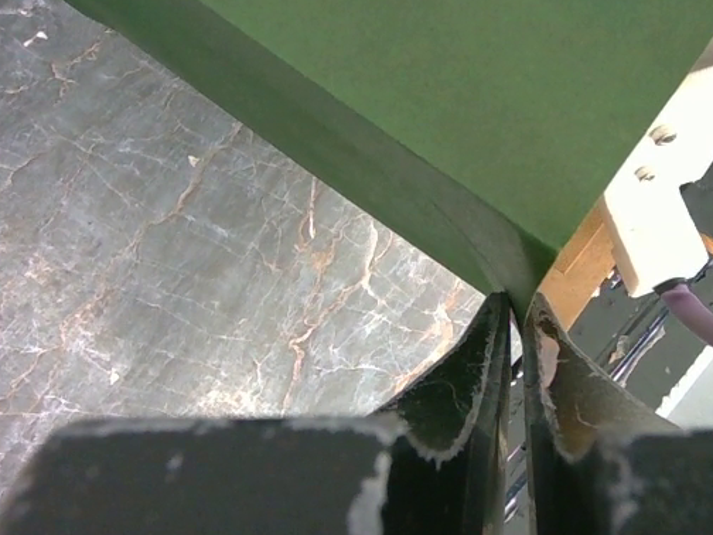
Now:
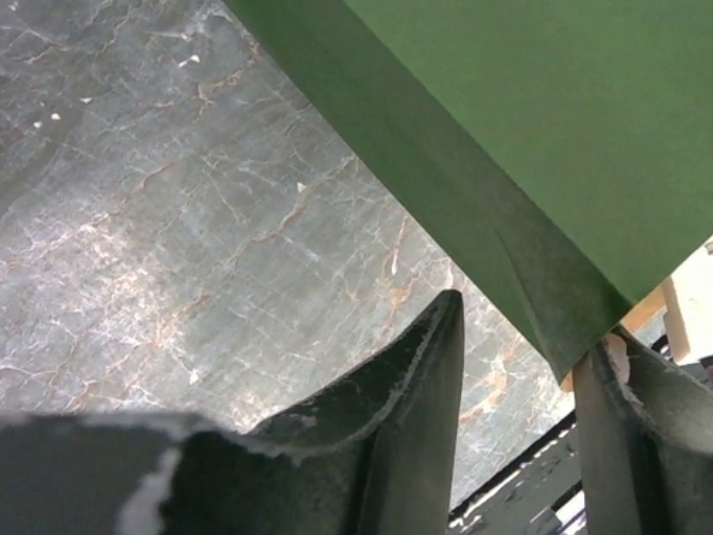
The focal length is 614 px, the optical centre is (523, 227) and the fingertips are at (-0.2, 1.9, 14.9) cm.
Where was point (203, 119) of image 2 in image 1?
[65, 101]
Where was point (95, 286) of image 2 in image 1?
out of view
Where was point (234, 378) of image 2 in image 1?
[159, 371]
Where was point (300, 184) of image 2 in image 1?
[192, 157]
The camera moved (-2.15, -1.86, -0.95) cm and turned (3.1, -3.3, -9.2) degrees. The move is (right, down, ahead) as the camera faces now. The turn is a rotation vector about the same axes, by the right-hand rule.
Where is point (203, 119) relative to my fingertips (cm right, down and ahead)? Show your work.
Match in image 1: (65, 101)
Lens distortion: small
Without the rotation = (65, 101) rotated by (-3.1, 3.3, 9.2) degrees = (145, 74)
Disparity in x = 145 - 203 = -58 px
Pixels from centre = 145 - 523 = -378 px
Depth = (focal length * move right - pixels from centre * move ahead) / disparity = (614 * (-2.15) - (-378) * (-0.95)) / (-58) = (-1320.1 - 359.1) / (-58) = -1679.2 / (-58) = 29.0 cm
Right of the camera: about -15.3 cm
Down from the camera: about -5.1 cm
Offset = (right, down, depth) - fingertips = (-15.3, -5.1, 29.0) - (-0.2, 1.9, 14.9) = (-15.1, -7.0, 14.1) cm
Between the fingers? no
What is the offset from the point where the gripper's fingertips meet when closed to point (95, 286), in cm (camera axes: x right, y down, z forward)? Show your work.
Match in image 1: out of view, so can't triangulate
Depth: about 27.4 cm
Right of the camera: about -19.3 cm
Down from the camera: about 2.7 cm
Offset = (right, down, depth) - fingertips = (-19.3, 2.7, 27.4) - (-0.2, 1.9, 14.9) = (-19.1, 0.8, 12.5) cm
Between the fingers? no
